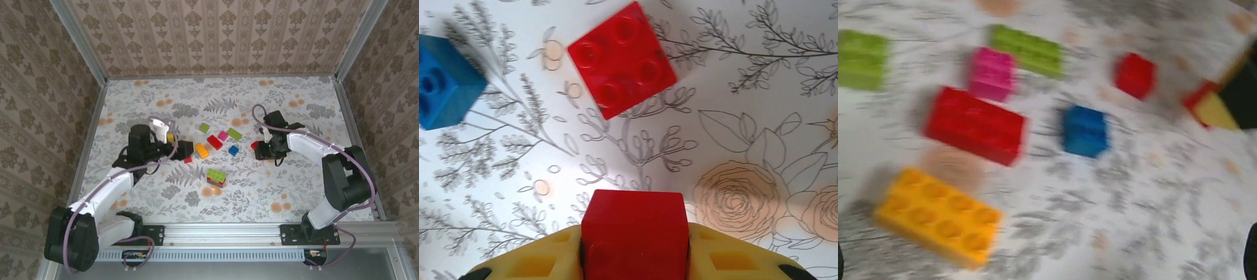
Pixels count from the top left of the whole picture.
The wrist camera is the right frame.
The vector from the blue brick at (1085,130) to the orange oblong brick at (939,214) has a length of 5 inches.
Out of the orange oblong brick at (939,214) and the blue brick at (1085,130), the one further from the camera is the blue brick.
